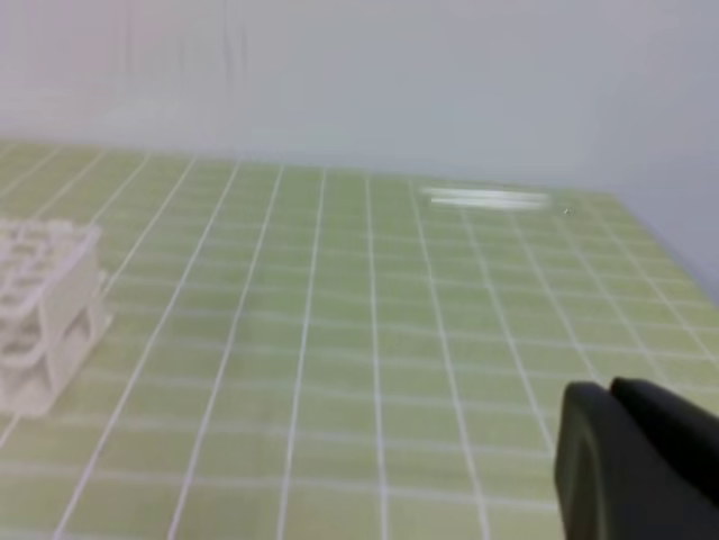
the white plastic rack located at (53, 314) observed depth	0.35 m.
